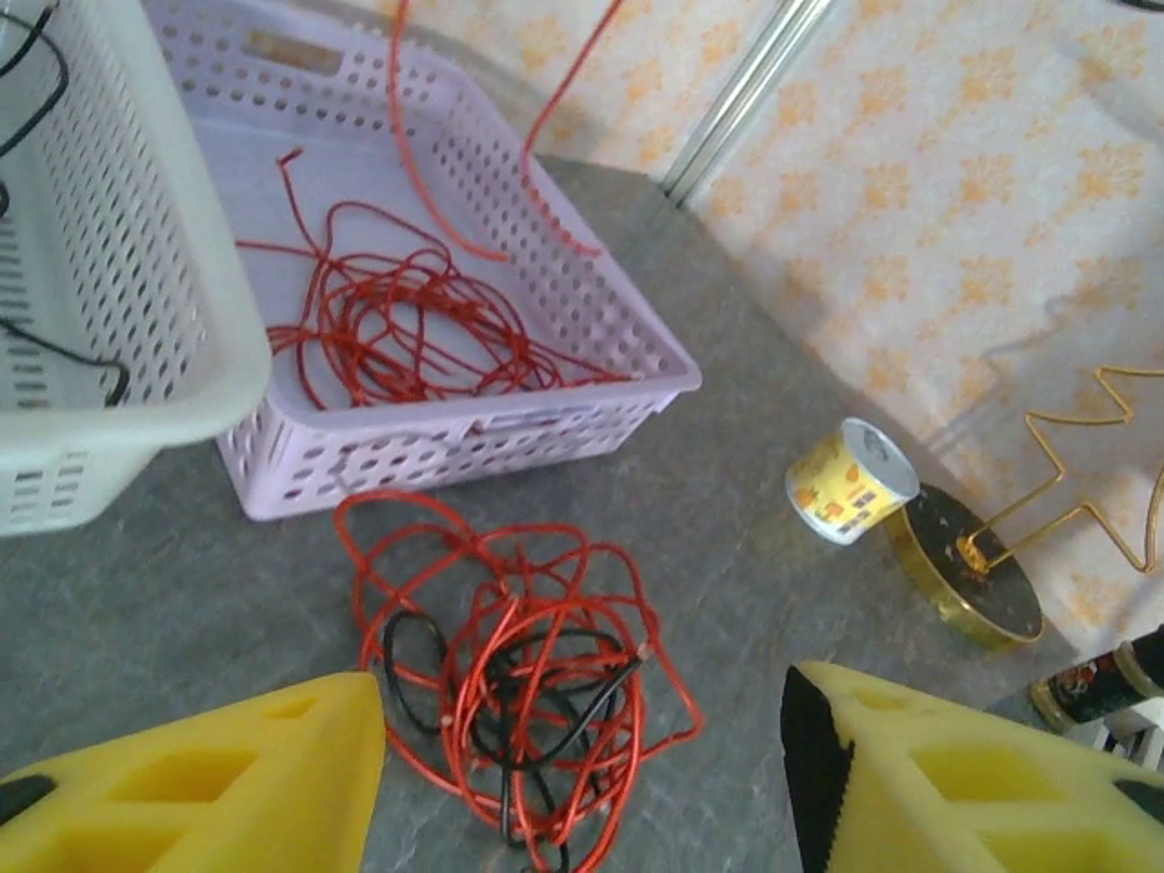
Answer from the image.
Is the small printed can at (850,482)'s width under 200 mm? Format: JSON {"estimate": true}
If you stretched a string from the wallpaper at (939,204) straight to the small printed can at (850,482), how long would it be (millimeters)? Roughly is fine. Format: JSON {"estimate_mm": 356}
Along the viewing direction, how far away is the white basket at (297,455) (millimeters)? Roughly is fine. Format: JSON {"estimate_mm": 273}
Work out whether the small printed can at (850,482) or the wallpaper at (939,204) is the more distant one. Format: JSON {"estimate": "wallpaper"}
